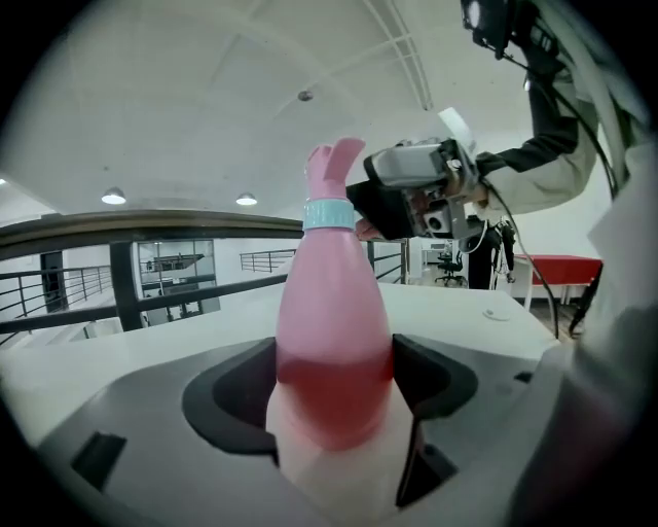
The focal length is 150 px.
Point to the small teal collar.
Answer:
(329, 214)

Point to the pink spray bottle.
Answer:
(334,309)

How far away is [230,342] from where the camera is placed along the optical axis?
229 mm

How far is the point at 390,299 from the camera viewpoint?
1.426 feet
